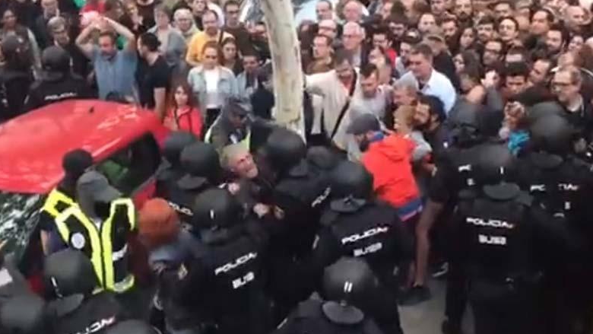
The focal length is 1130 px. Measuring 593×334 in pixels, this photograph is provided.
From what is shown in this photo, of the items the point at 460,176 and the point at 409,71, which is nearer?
the point at 460,176

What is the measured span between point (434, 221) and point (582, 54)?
1.74m

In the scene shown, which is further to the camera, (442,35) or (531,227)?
(442,35)

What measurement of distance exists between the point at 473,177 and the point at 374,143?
47.7 inches

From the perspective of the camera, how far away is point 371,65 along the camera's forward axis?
8.38 meters

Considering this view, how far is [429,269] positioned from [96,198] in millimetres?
2725

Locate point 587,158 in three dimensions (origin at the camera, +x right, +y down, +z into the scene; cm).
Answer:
(166, -5, 650)

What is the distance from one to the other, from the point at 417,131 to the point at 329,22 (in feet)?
7.16

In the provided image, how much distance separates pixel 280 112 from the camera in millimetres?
8558

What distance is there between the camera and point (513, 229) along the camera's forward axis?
575 centimetres

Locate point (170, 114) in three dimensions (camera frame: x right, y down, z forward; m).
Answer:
(-0.96, -0.40, 8.66)

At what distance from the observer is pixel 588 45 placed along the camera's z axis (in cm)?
817

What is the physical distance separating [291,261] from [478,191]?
4.02 feet

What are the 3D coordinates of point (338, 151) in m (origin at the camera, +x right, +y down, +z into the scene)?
(0.30, -0.11, 7.97)

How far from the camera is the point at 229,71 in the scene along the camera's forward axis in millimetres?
8889

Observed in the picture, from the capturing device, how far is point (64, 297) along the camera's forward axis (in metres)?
5.30

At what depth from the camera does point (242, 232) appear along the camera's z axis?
228 inches

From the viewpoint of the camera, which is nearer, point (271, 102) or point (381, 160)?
point (381, 160)

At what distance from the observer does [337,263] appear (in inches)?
205

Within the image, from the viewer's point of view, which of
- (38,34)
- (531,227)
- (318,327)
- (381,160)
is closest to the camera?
(318,327)

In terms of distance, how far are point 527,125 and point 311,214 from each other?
5.13 ft

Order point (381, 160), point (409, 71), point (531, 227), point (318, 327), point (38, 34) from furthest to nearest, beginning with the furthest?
point (38, 34) → point (409, 71) → point (381, 160) → point (531, 227) → point (318, 327)

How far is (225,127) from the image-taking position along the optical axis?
806 centimetres
